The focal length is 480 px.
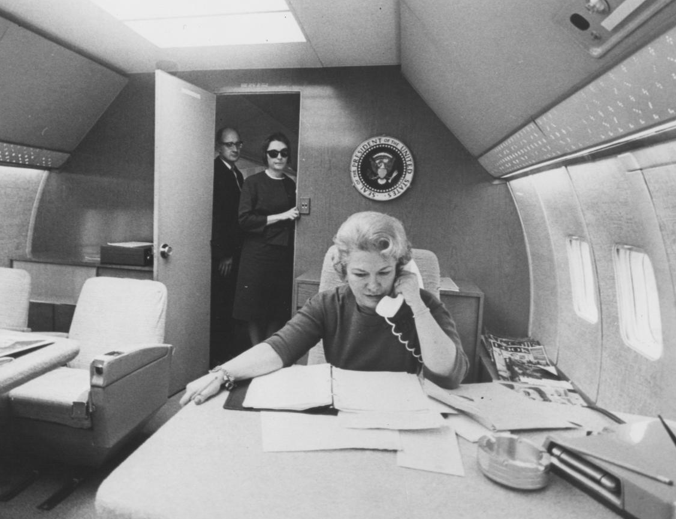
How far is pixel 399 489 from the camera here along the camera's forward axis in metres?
0.98

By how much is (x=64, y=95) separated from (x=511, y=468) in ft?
14.1

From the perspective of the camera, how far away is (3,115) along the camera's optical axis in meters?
3.64

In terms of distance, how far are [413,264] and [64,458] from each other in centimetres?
206

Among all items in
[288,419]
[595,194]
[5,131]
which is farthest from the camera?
[5,131]

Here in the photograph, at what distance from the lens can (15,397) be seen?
237cm

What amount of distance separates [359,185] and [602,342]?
230cm

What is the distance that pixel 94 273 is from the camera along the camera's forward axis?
3.81 meters

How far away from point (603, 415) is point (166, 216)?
308 cm

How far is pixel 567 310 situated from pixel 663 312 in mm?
1303

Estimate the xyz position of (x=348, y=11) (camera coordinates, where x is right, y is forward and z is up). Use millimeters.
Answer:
(63, 2895, 1516)

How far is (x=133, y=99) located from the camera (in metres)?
4.37

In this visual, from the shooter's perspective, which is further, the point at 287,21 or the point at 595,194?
the point at 287,21

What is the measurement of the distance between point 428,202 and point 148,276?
2372 millimetres

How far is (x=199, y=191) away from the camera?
4.00 meters

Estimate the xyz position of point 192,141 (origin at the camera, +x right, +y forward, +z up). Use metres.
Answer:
(-1.19, 3.84, 0.96)

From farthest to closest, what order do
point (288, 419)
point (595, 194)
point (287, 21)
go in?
point (287, 21)
point (595, 194)
point (288, 419)

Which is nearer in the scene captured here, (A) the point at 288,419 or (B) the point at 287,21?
(A) the point at 288,419

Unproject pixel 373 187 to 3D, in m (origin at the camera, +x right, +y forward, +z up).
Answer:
(0.30, 4.05, 0.62)

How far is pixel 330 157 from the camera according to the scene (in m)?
4.11

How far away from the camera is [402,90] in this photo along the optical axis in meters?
3.97

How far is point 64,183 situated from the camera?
178 inches
